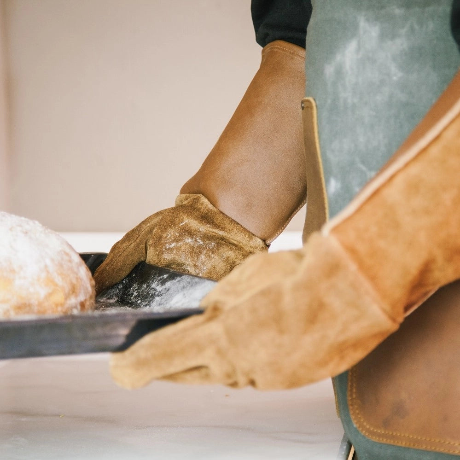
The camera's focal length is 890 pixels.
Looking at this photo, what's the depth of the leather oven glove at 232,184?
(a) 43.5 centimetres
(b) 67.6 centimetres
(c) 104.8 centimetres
(c) 104.8 centimetres

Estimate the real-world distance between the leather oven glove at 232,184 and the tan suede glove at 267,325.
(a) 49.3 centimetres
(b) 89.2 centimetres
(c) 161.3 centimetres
(a) 49.3 centimetres

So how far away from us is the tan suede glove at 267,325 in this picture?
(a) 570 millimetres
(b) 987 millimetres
(a) 570 millimetres

